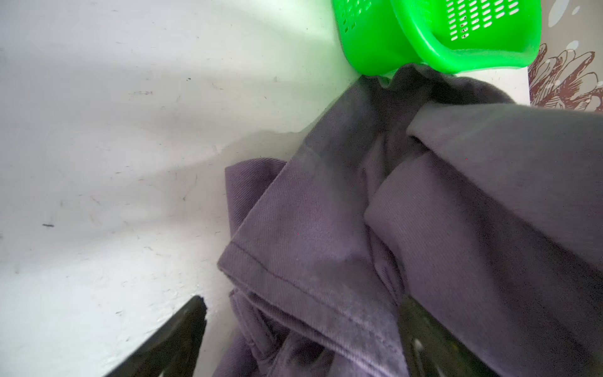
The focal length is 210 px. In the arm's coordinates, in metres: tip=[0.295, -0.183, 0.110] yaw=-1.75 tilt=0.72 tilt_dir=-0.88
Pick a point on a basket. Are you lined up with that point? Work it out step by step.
Basket: at (457, 35)
Where the gripper would land if lowered vertically: (245, 255)
Offset right in the picture ≈ 0.288 m
Offset up in the picture ≈ 0.257 m
Picture right, in the arm's axes = (cos(yaw), sin(yaw)) = (cos(-1.75), sin(-1.75)) = (-0.178, -0.984)
Picture up, in the arm's axes = (-sin(yaw), cos(yaw)) = (0.984, -0.178)
Move = offset right * picture right + offset up * picture up = 0.288 * (-0.178, -0.984) + 0.257 * (0.984, -0.178) = (0.202, -0.329) m
New position = tip + move = (0.295, -0.183) + (0.202, -0.329) = (0.497, -0.512) m
Distance to move = sqrt(0.202^2 + (-0.329)^2) = 0.386 m
Lined up (within 0.02 m)? 0.386 >= 0.02, so no
